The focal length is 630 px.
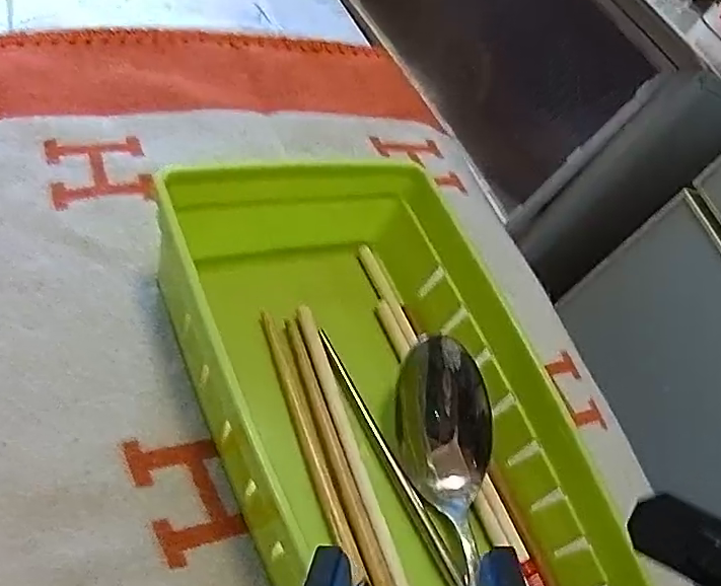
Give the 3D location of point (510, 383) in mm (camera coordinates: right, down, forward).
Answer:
(58, 34, 235)

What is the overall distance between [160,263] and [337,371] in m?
0.079

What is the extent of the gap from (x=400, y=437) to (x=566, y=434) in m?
0.061

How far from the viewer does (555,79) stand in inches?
26.37

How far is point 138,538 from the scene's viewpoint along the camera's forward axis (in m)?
0.176

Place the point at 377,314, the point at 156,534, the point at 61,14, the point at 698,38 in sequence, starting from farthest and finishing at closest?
the point at 698,38 > the point at 61,14 > the point at 377,314 > the point at 156,534

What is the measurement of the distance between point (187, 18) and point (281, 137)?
4.95 inches

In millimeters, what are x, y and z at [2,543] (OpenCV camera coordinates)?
(-111, 70, 156)

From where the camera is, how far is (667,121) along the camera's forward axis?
571 mm

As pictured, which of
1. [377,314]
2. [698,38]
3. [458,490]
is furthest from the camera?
[698,38]

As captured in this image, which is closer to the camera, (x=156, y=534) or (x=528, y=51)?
(x=156, y=534)

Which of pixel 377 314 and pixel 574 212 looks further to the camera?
pixel 574 212

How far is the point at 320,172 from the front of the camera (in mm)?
245

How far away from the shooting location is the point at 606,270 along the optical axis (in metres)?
0.660

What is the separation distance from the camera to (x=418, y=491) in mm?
214

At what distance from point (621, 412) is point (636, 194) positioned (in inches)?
9.83

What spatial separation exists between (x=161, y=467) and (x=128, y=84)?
203 mm

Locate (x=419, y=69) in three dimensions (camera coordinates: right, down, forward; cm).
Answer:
(7.7, -32.0, 84.6)

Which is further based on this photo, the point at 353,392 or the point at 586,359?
the point at 586,359

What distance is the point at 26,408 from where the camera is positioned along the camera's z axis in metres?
0.185

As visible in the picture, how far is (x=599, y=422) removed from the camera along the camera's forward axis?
0.292m

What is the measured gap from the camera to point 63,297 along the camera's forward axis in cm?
21.5

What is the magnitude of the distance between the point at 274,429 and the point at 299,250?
85 millimetres
